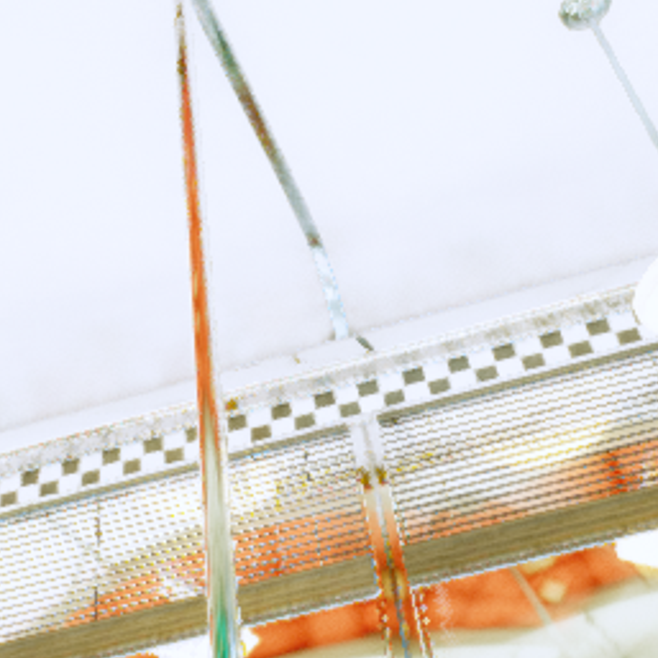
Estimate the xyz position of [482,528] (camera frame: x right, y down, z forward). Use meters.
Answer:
(0.48, 0.61, 2.61)

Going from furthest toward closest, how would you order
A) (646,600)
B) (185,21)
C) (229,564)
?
(646,600) → (185,21) → (229,564)

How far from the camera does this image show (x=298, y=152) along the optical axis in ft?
8.47

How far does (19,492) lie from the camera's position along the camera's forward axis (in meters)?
3.16

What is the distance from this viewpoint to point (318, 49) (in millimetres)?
2247

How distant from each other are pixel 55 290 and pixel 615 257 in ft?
6.62

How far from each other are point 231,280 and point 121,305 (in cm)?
43

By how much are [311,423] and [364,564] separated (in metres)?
0.54

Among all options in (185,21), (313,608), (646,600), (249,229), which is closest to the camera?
(185,21)

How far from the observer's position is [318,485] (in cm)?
284

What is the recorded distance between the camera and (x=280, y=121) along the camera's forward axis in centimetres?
246

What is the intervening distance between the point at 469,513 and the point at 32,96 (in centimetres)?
181

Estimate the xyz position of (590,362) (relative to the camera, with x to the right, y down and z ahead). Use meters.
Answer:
(0.88, 0.10, 2.78)

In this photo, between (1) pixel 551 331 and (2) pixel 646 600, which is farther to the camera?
(1) pixel 551 331

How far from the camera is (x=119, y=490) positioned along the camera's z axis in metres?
3.04

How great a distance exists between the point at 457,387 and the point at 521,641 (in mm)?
822

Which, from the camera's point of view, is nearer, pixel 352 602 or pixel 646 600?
pixel 646 600

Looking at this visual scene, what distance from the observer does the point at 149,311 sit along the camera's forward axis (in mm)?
3099

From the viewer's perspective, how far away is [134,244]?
2849 mm

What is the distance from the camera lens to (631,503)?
8.30ft

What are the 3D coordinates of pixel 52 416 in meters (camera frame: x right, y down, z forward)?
(-1.05, 0.32, 3.18)

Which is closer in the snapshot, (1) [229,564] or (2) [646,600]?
(1) [229,564]

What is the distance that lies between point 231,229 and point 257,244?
0.41ft
